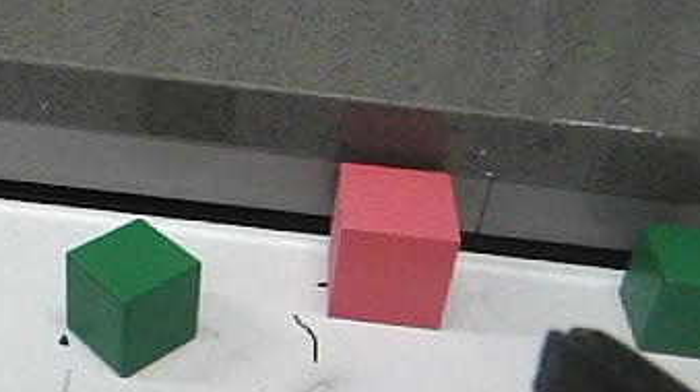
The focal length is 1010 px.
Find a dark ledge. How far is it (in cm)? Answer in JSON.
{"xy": [616, 25], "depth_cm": 64.1}
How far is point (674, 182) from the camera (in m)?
0.55
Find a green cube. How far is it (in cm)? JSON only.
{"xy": [133, 283], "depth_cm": 47.7}
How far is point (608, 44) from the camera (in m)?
0.62
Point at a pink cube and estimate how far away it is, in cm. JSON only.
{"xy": [395, 238], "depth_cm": 50.4}
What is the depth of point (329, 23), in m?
0.62
